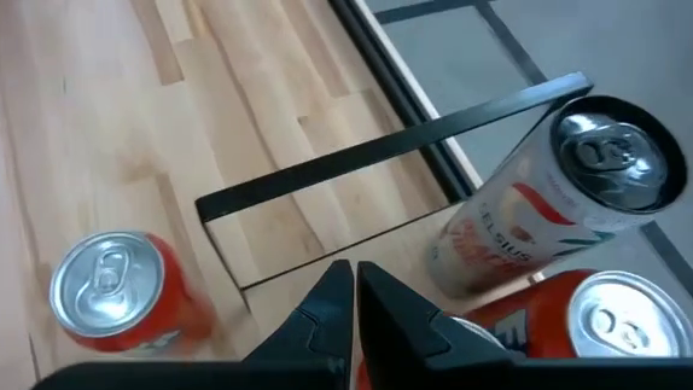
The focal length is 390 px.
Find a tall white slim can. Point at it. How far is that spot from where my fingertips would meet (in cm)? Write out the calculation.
Where the fingertips would meet: pixel (362, 281), depth ≈ 10.9 cm
Tall white slim can: pixel (552, 199), depth ≈ 15.6 cm
Ahead = object depth - fingertip depth = 15.6 - 10.9 = 4.7 cm
Right of the fingertips ≈ 8.0 cm
Down from the fingertips ≈ -2.4 cm
Distance = √(ahead² + right² + down²) = √(4.7² + 8.0² + (-2.4)²) = 9.6 cm
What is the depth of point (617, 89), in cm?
159.3
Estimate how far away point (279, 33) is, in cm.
43.3
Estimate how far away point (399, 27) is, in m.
1.627
